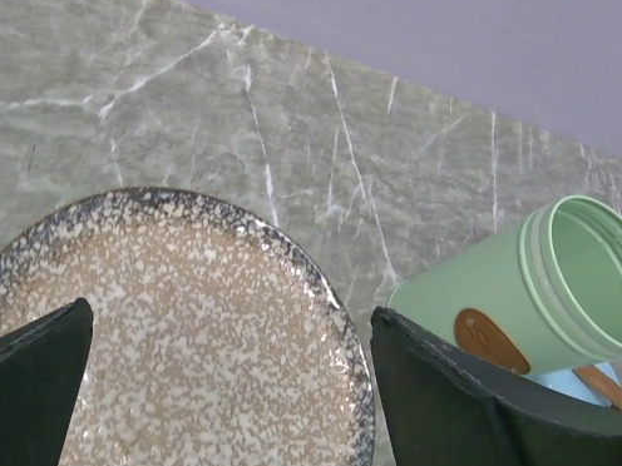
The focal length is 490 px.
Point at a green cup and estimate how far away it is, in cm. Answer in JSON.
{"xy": [561, 279], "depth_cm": 27.5}
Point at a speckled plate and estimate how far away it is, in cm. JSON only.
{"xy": [221, 432], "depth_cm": 31.3}
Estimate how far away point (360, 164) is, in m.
0.474
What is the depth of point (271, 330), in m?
0.357
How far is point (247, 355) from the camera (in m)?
0.341
